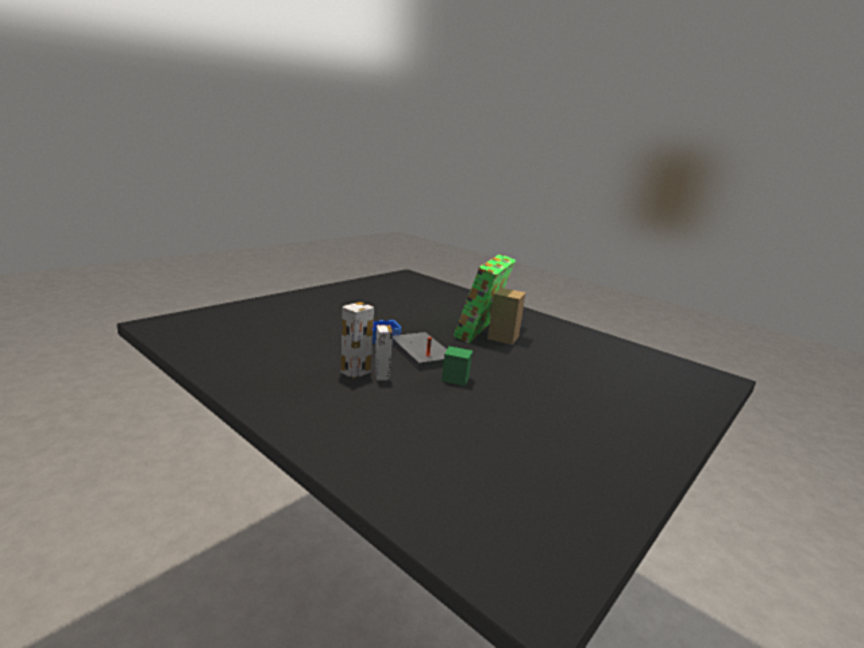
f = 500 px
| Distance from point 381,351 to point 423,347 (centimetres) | 16.5 |
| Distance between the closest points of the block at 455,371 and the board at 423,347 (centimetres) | 2.8 |
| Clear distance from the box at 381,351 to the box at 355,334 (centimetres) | 0.8 |
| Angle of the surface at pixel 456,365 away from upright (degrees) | 0 |
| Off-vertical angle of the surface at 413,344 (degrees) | 89 |
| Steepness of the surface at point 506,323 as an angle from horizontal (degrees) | 90 |
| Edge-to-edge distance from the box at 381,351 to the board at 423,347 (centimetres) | 6.4 |
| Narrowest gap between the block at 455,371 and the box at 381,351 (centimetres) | 10.4 |
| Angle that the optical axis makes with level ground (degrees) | 21 |
